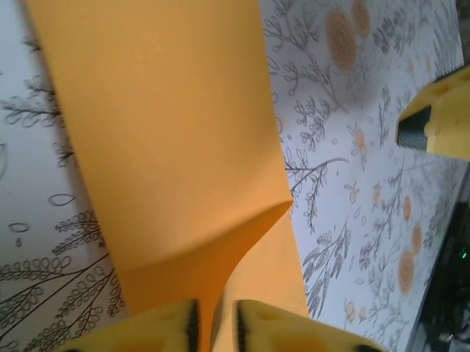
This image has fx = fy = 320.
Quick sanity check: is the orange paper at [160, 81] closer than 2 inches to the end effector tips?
no
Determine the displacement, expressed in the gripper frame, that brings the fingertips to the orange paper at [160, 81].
left by 0.8 inches; up by 2.3 inches; forward by 1.9 inches
